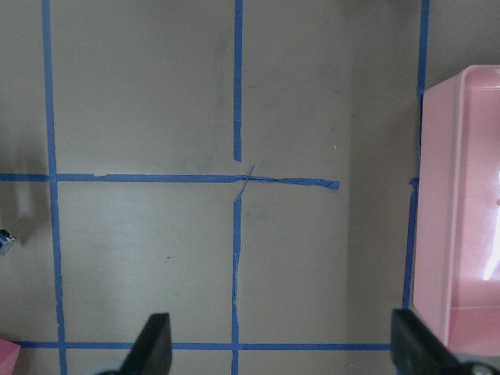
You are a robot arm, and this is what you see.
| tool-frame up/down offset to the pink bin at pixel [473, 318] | 14.7 centimetres down |
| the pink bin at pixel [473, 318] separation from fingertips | 44.2 centimetres |
